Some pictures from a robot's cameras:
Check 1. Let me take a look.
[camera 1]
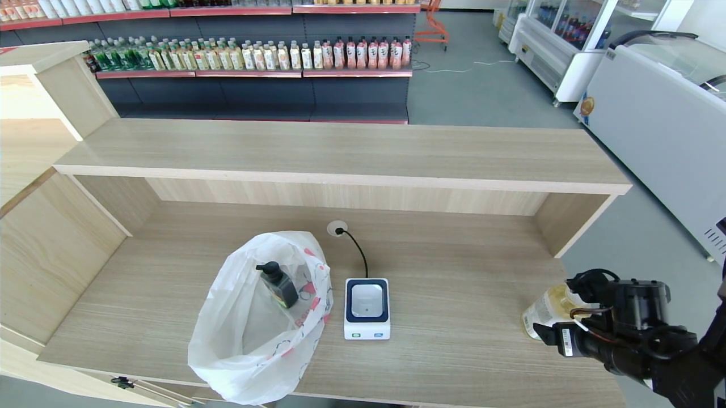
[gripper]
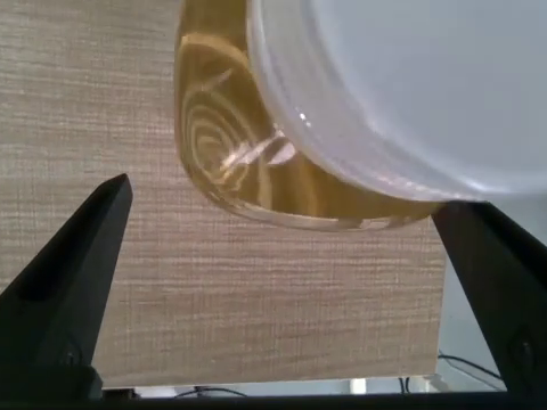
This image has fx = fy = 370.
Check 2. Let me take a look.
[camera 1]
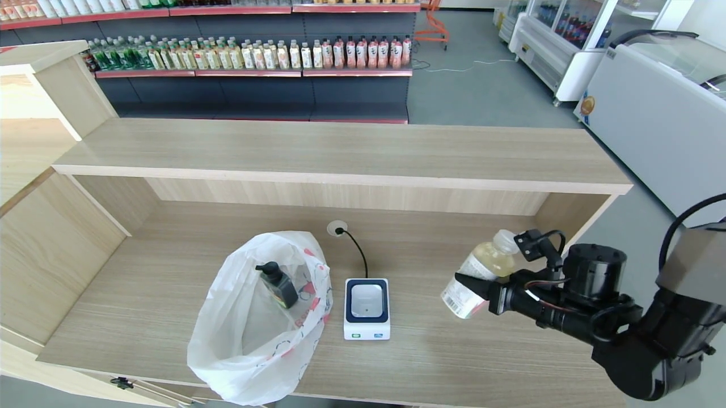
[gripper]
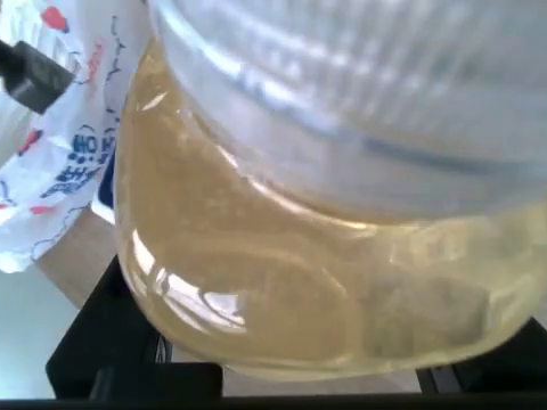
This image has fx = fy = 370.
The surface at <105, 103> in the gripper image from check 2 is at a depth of thirty-four centimetres.
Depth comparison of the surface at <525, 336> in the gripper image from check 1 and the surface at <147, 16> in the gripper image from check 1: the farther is the surface at <147, 16> in the gripper image from check 1.
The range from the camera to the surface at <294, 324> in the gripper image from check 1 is twenty-three centimetres.
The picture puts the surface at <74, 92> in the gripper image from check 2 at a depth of thirty-one centimetres.
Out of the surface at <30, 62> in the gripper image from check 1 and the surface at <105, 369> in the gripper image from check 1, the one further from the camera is the surface at <105, 369> in the gripper image from check 1.
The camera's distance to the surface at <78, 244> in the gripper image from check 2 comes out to thirty-eight centimetres.
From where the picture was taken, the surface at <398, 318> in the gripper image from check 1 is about twenty-four centimetres away.
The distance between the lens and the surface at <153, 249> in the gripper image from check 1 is twenty-one centimetres.
